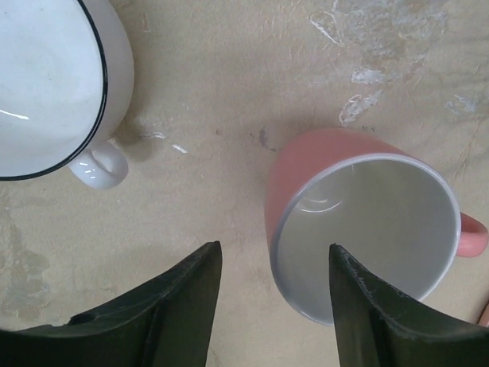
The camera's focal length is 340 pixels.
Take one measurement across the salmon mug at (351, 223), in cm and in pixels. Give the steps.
Physical size ≈ 7.6 cm
Edges: (276, 284), (426, 164)
Size in the image = √((426 − 276)² + (284 − 164)²) = 192 px
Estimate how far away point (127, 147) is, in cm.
21.3
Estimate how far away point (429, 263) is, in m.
0.158
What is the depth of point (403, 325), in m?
0.065
